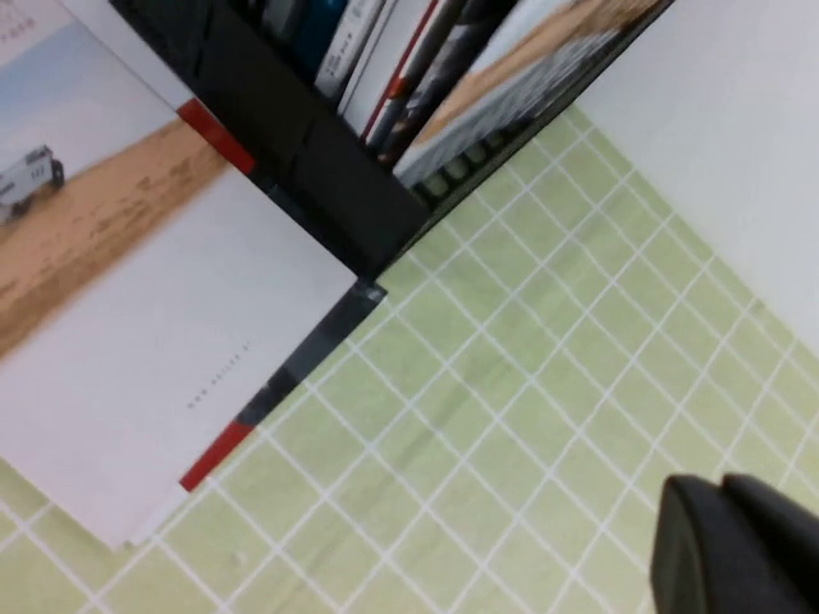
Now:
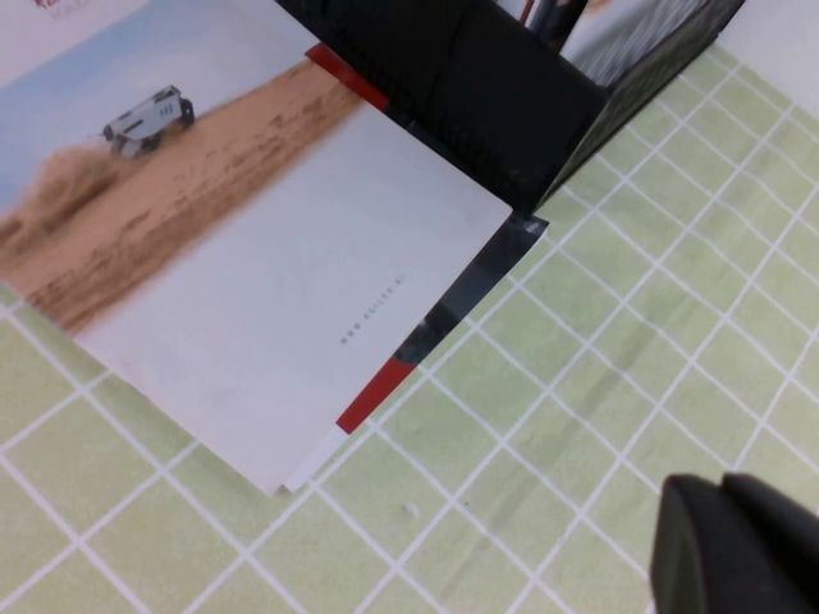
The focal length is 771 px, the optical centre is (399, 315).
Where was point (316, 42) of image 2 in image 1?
[189, 96]
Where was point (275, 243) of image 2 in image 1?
[135, 311]
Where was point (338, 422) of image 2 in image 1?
[181, 482]
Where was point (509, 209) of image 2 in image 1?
[354, 277]
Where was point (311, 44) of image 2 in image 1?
[184, 98]
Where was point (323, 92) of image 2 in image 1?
[191, 154]
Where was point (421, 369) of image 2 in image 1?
[260, 429]
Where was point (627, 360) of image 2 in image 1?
[442, 418]
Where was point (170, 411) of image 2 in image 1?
[27, 475]
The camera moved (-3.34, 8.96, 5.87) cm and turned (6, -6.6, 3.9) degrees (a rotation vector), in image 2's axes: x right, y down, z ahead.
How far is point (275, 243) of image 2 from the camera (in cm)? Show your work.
In image 1: (135, 311)
Lens distortion: small
Without the rotation = (135, 311) rotated by (-6, 6.6, -3.9) degrees = (233, 405)
Shift in y = 405 - 243 = 162 px
Pixels from centre = 405 - 315 = 90 px
Depth = (focal length × move down - pixels from centre × move ahead) / shift = (771 × 8.96 - 90 × 5.87) / 162 = (6908.16 - 528.3) / 162 = 6379.86 / 162 = 39.4 cm
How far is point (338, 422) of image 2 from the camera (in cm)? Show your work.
In image 1: (181, 482)
Lens distortion: small
Without the rotation = (181, 482) rotated by (-6, 6.6, -3.9) degrees = (284, 575)
Shift in y = 575 - 422 = 153 px
Pixels from centre = 575 - 315 = 260 px
Depth = (focal length × move down - pixels from centre × move ahead) / shift = (771 × 8.96 - 260 × 5.87) / 153 = (6908.16 - 1526.2) / 153 = 5381.96 / 153 = 35.2 cm
